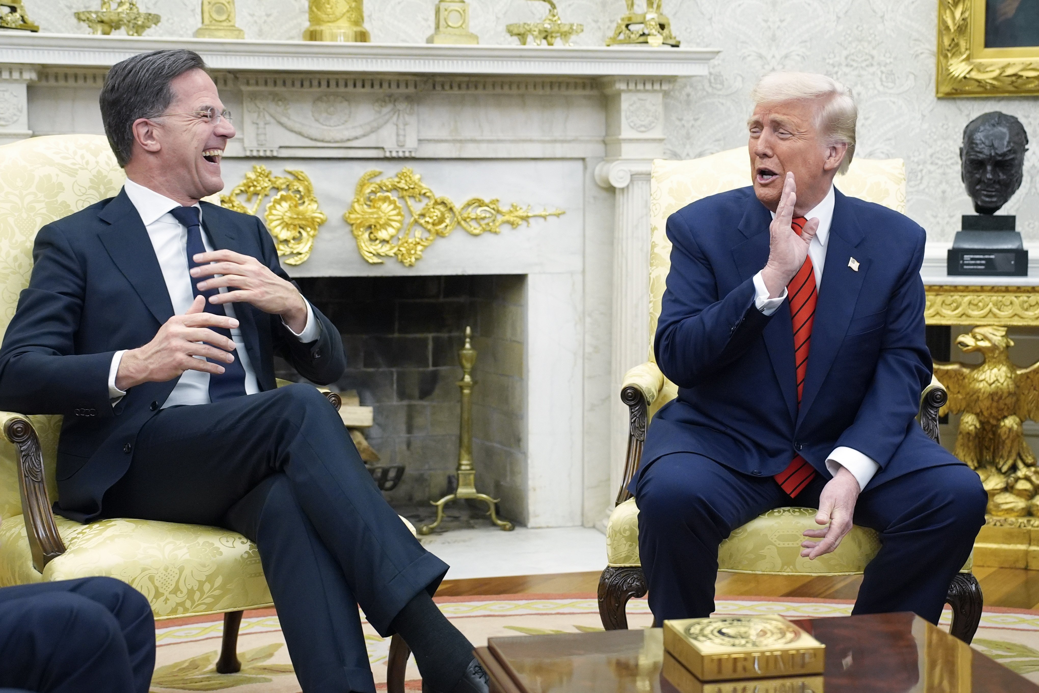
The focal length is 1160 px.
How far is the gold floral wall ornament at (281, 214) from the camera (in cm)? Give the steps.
Edge pixels: (234, 187), (309, 255)
Actual span ≈ 29.9 cm
Apparent span = √((309 - 234)² + (255 - 187)²) = 101 px
Depth = focal length × actual span / apparent span = 1160 × 29.9 / 101 = 343.4 cm
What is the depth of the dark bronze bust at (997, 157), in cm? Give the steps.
Edge pixels: (998, 111), (983, 214)
Actual span ≈ 29.8 cm
Apparent span = √((998 - 983)² + (214 - 111)²) = 104 px
Depth = focal length × actual span / apparent span = 1160 × 29.8 / 104 = 332.4 cm
